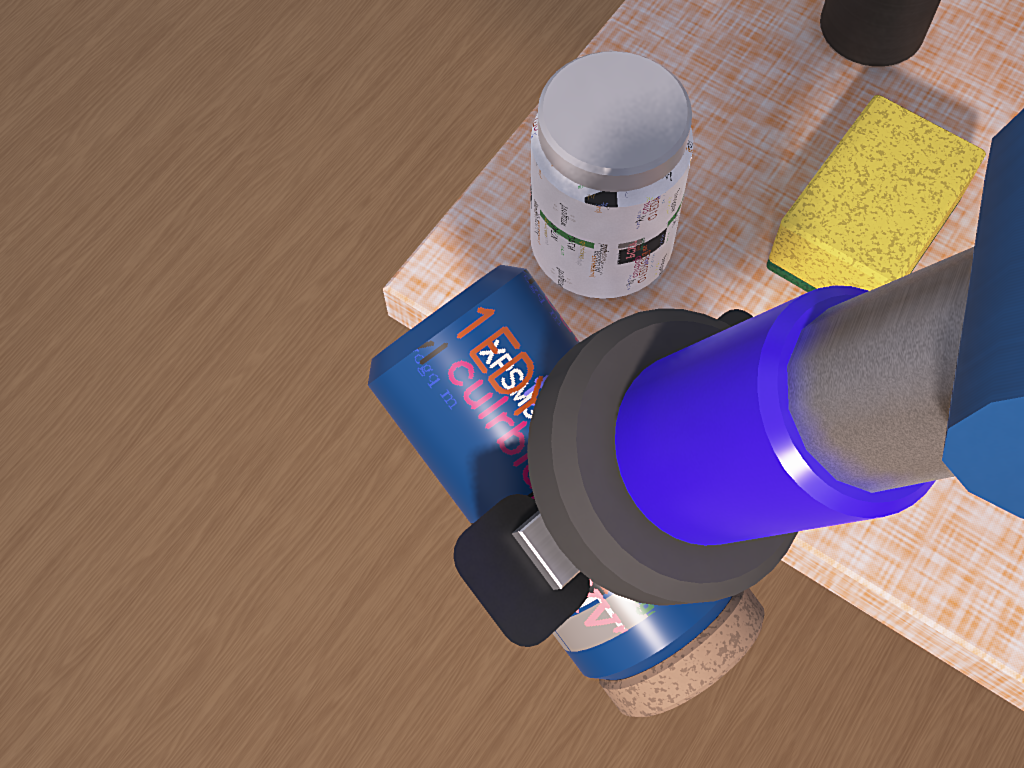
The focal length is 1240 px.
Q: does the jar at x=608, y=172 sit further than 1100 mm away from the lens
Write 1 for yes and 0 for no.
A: 0
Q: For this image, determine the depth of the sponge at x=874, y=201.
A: 544 mm.
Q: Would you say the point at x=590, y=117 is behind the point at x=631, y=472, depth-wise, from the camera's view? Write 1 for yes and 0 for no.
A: 1
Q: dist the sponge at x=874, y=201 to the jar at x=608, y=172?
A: 138 mm.
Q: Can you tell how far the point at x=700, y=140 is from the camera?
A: 607 mm.
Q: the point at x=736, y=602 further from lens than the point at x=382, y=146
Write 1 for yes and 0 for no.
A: 0
